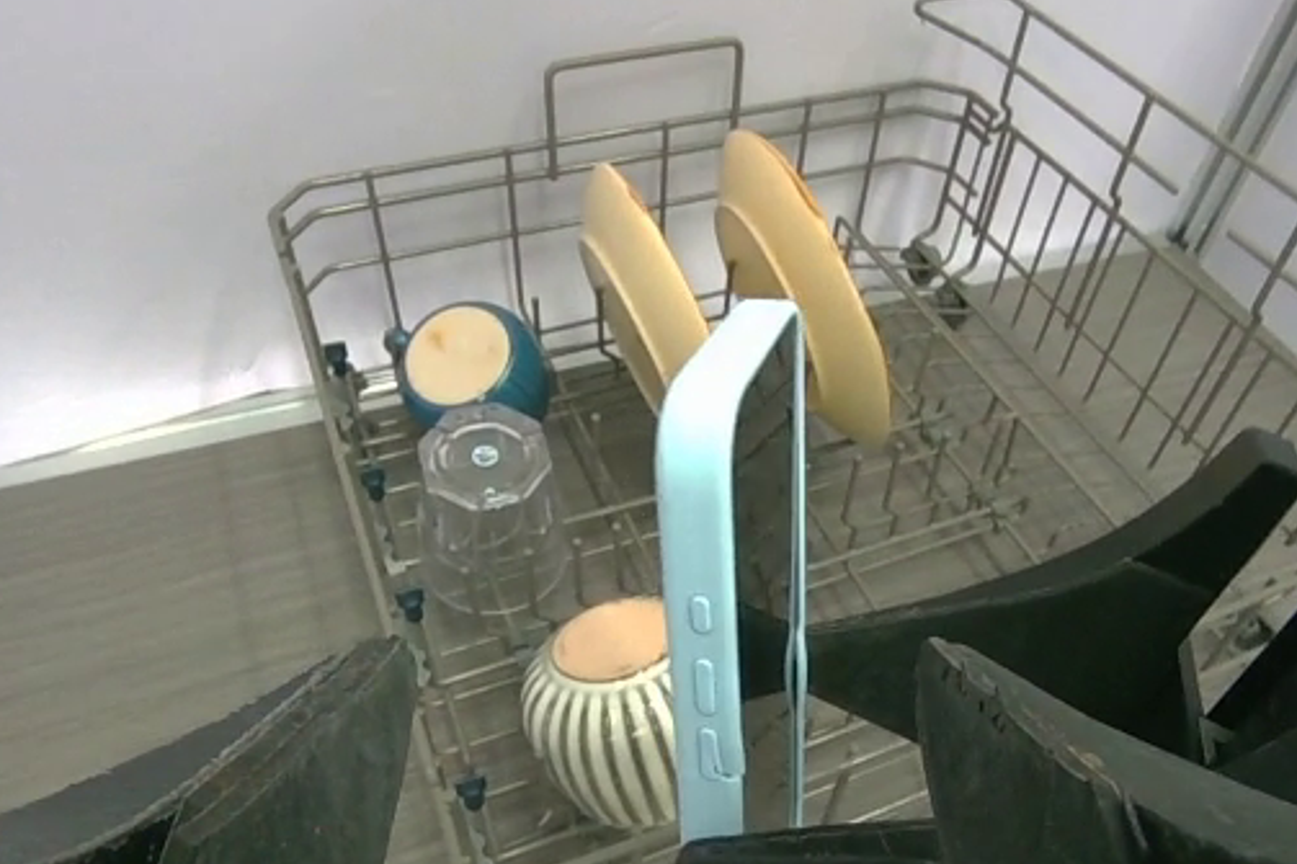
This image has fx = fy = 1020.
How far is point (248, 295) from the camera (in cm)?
65.0
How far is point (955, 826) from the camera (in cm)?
13.1
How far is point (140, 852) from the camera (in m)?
0.075
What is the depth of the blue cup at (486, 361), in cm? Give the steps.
Physical size: about 8.4 cm
Edge pixels: (394, 368), (543, 358)
Size in pixels = sqrt((543 - 394)^2 + (368 - 358)^2) = 149 px
Distance from the camera = focal length * physical size / size in pixels = 1020 * 8.4 / 149 = 57.5 cm
